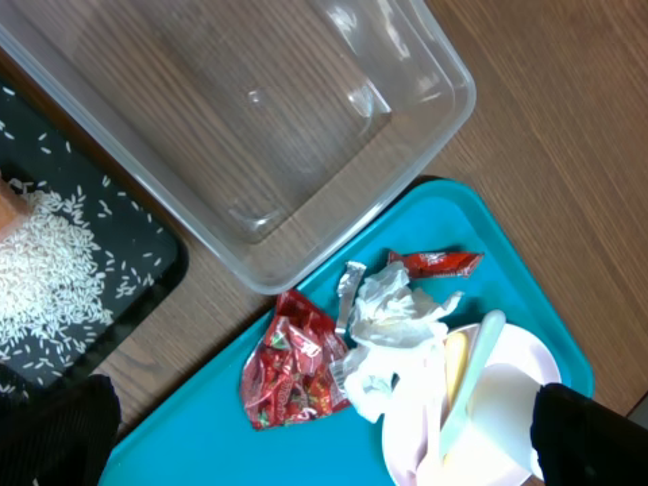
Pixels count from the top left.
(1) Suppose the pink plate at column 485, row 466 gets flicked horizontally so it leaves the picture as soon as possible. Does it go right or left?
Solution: right
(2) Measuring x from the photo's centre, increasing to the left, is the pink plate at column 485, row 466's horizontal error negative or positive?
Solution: negative
